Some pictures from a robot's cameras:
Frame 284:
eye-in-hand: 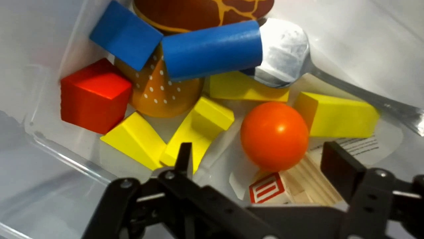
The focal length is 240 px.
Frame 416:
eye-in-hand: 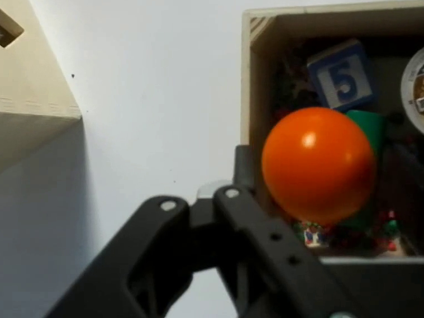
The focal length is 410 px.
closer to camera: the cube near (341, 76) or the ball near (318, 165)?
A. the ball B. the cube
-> A
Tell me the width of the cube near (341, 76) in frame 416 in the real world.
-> 1.1 inches
